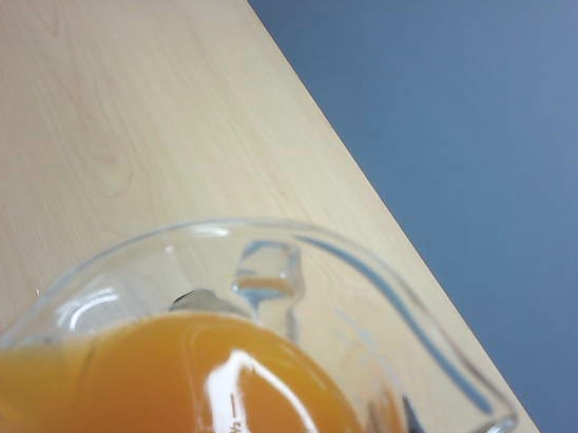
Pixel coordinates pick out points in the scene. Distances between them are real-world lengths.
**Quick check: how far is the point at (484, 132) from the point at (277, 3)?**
about 121 centimeters

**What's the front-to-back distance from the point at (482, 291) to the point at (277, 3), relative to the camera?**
about 66 centimeters

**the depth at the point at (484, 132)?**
about 147 centimeters

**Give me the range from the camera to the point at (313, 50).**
about 206 centimeters

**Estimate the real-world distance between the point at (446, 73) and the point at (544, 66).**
about 32 centimeters

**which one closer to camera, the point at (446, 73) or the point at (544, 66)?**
the point at (544, 66)

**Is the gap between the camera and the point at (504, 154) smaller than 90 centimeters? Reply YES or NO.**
NO

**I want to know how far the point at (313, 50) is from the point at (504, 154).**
about 99 centimeters

